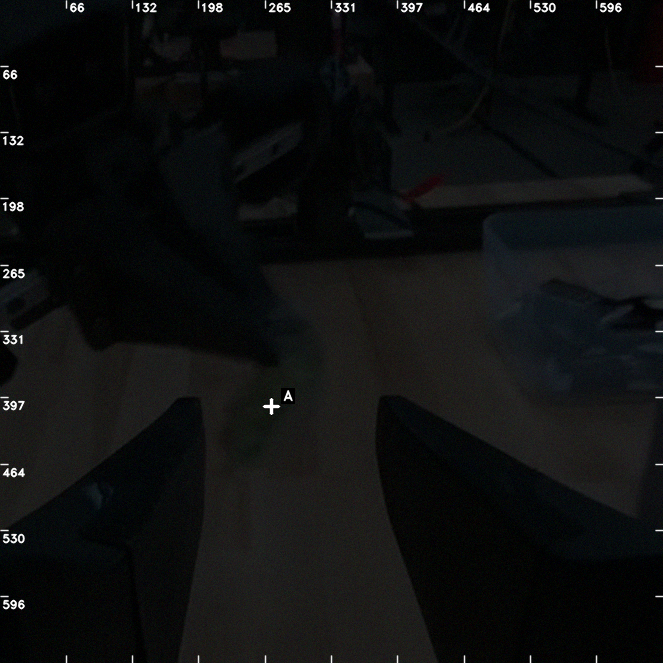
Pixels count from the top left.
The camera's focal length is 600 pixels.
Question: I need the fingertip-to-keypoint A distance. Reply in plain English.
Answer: Close to 71mm.

